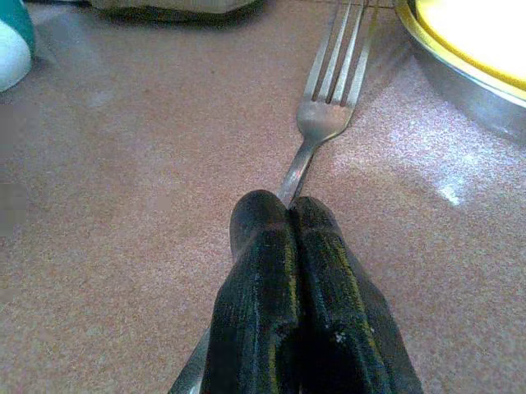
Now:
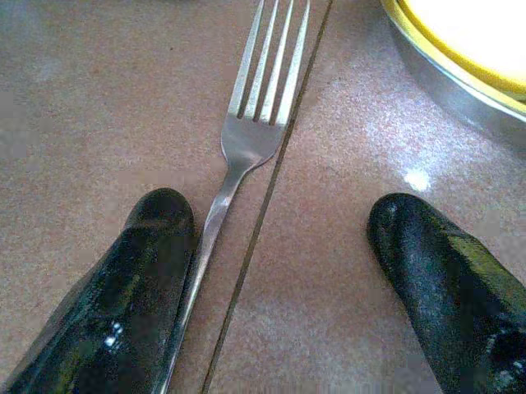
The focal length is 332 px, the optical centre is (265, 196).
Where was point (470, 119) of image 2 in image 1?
[496, 124]
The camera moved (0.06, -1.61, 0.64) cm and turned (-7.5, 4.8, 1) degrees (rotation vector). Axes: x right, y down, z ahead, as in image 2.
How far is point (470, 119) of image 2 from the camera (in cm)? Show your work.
In image 1: (496, 124)
Lens distortion: small
With the camera's turn undone = (496, 124) rotated by (7.5, -4.8, -1) degrees = (463, 78)
Parallax in y = 78 - 119 = -41 px
Pixels from centre = 78 - 196 = -118 px
Depth = (focal length × move down - pixels from centre × move ahead) / parallax = (332 × (-1.61) - (-118) × 0.64) / (-41) = (-534.52 - (-75.52)) / (-41) = -459 / (-41) = 11.2 cm
